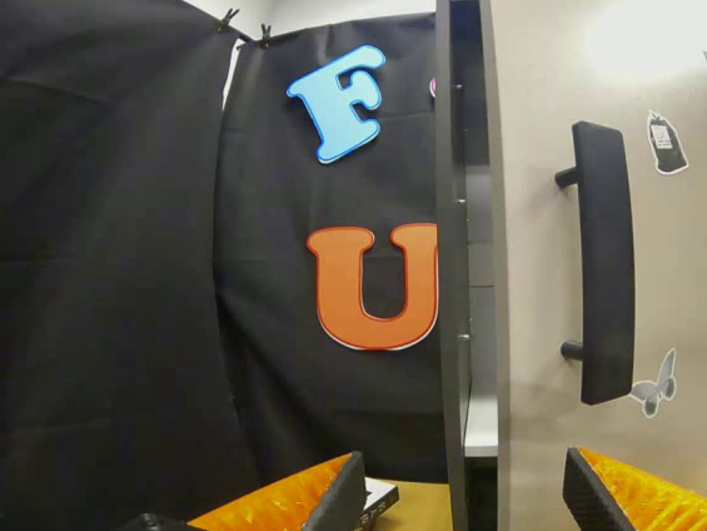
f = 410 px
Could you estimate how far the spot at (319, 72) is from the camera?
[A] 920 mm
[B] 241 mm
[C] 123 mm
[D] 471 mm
D

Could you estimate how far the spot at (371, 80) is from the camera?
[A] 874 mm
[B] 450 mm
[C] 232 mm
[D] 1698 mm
B

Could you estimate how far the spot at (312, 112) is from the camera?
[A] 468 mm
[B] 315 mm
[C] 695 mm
A

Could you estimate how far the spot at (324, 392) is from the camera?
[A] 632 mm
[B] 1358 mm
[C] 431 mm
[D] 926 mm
C

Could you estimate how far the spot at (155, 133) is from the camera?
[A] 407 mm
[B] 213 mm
A

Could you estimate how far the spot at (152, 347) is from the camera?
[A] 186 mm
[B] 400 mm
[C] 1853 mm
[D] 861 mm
B

